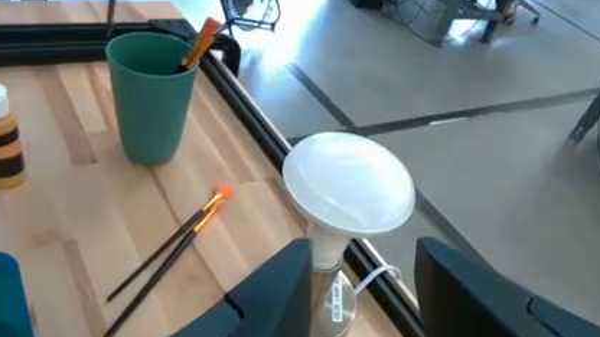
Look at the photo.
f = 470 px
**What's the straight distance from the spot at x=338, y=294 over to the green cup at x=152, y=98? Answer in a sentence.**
Going straight from the spot at x=338, y=294 to the green cup at x=152, y=98 covers 25.8 centimeters.

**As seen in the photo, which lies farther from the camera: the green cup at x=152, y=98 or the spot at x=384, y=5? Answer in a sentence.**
From the camera's viewpoint, the farther of the green cup at x=152, y=98 and the spot at x=384, y=5 is the spot at x=384, y=5.

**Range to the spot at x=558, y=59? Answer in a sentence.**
The camera sees the spot at x=558, y=59 at a depth of 370.4 centimeters.

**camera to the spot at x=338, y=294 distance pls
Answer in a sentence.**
The spot at x=338, y=294 appears at a camera distance of 41.8 centimeters.

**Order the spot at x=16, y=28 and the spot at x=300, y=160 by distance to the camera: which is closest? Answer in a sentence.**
The spot at x=16, y=28 and the spot at x=300, y=160 differ in depth, and the closer of them is the spot at x=300, y=160.

